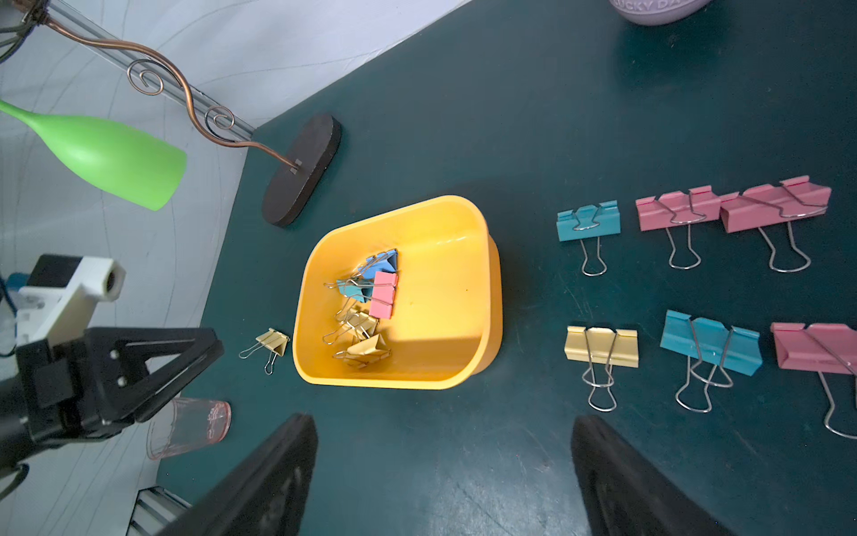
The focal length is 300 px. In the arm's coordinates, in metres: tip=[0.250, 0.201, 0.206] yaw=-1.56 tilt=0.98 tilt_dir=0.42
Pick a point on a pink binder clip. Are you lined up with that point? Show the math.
Pink binder clip: at (766, 205)
Where the gripper would land if lowered straight down: (557, 412)
Offset right in the picture: about 0.160 m
Offset up in the picture: about 0.125 m
Picture right, in the arm's axes = (cos(yaw), sin(yaw)) = (cos(-1.56), sin(-1.56)) = (0.011, -1.000)
Picture up, in the arm's axes = (-sin(yaw), cos(yaw)) = (1.000, 0.011)
Move = offset right * picture right + offset up * picture up = 0.160 * (0.011, -1.000) + 0.125 * (1.000, 0.011) = (0.127, -0.159) m
Goal = tip + move = (0.250, 0.201) + (0.127, -0.159) = (0.377, 0.042) m
Distance to move = sqrt(0.127^2 + (-0.159)^2) = 0.203 m
Lined up (within 0.02 m)? 0.203 >= 0.02, so no
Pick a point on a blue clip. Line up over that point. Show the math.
Blue clip: at (590, 216)
Where the gripper would land if lowered straight down: (557, 412)
Offset right in the picture: about 0.053 m
Offset up in the picture: about 0.149 m
Picture right, in the arm's axes = (cos(yaw), sin(yaw)) = (cos(-1.56), sin(-1.56)) = (0.011, -1.000)
Picture up, in the arm's axes = (-sin(yaw), cos(yaw)) = (1.000, 0.011)
Move = offset right * picture right + offset up * picture up = 0.053 * (0.011, -1.000) + 0.149 * (1.000, 0.011) = (0.150, -0.051) m
Goal = tip + move = (0.250, 0.201) + (0.150, -0.051) = (0.400, 0.150) m
Distance to move = sqrt(0.150^2 + (-0.051)^2) = 0.158 m
Lined up already (within 0.02 m)? 0.158 >= 0.02, so no
